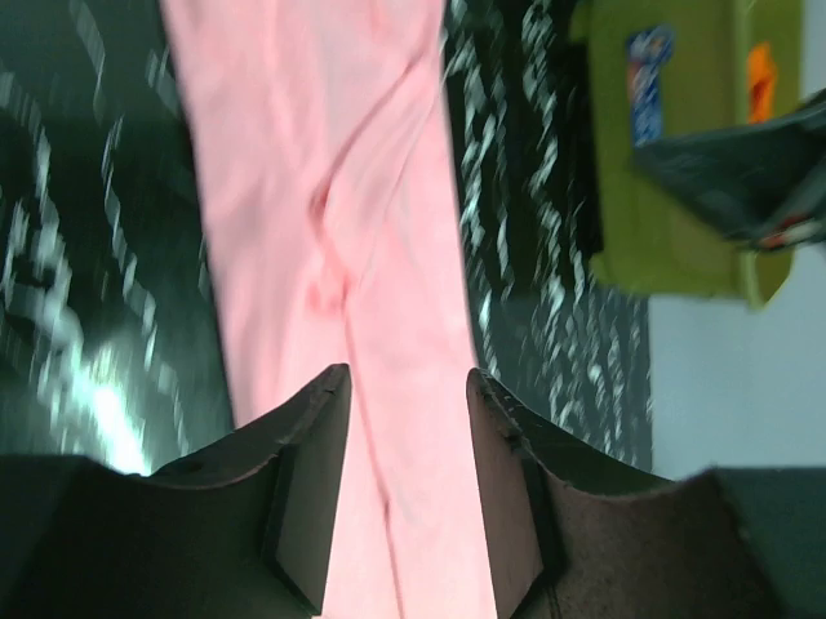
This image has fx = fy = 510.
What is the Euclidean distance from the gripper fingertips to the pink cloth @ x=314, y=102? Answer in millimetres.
237
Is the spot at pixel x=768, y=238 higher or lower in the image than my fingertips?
higher
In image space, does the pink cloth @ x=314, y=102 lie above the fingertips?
yes
